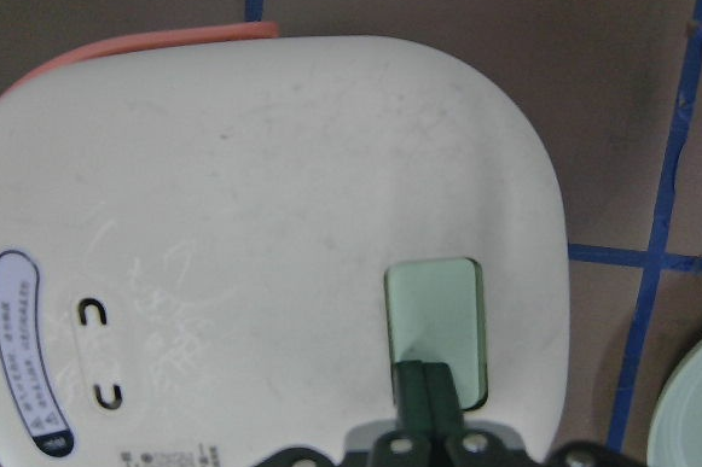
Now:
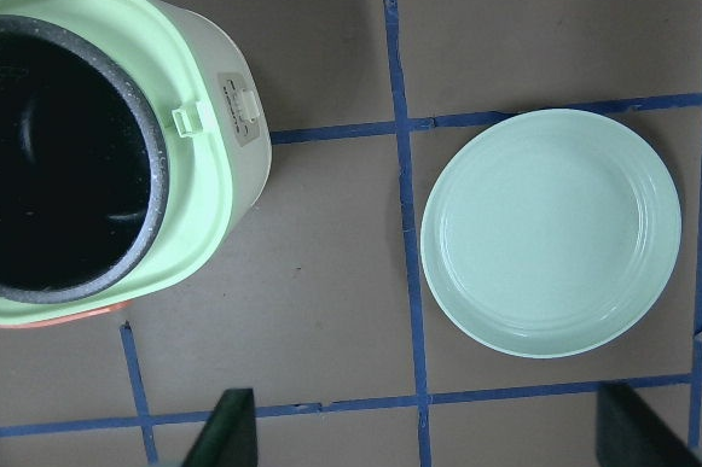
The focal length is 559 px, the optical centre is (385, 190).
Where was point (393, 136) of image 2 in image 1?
[638, 271]
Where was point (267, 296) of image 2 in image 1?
hidden
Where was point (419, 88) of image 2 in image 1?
[691, 218]
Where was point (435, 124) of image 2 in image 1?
[699, 267]
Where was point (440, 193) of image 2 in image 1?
[693, 361]
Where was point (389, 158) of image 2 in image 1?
[625, 297]
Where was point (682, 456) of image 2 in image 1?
on the gripper
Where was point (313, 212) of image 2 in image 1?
hidden
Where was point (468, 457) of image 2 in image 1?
out of view
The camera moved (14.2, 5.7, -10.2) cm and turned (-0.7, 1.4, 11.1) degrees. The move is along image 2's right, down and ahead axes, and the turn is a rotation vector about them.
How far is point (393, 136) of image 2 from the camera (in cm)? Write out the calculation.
Match in image 1: (638, 271)
Lens distortion: small
With the camera's turn undone = (638, 271) rotated by (0.7, -1.4, -11.1) degrees = (632, 215)
Parallax in x = 632 - 393 = 239 px
Pixels from centre = 632 - 385 = 247 px
Depth = (focal length · move right - pixels from centre · move ahead) / parallax = (559 · 14.2 - 247 · (-10.2)) / 239 = (7937.8 - (-2519.4)) / 239 = 10457.2 / 239 = 43.8 cm
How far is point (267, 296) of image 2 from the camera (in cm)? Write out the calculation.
Match in image 1: hidden, so can't triangulate
Depth ≈ 46.7 cm
